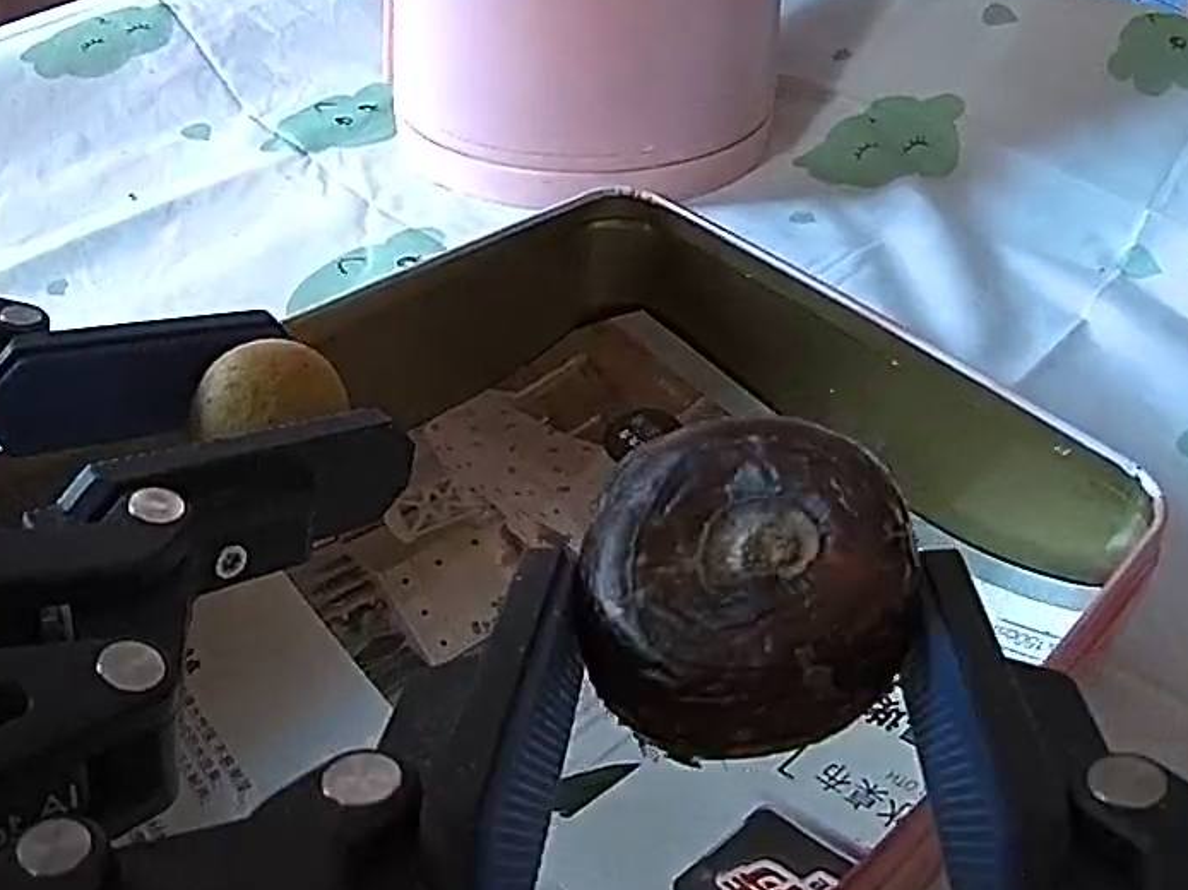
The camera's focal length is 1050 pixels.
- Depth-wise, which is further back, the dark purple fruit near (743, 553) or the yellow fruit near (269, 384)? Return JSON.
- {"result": "yellow fruit"}
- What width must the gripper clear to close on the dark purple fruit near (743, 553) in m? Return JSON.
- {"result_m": 0.035}
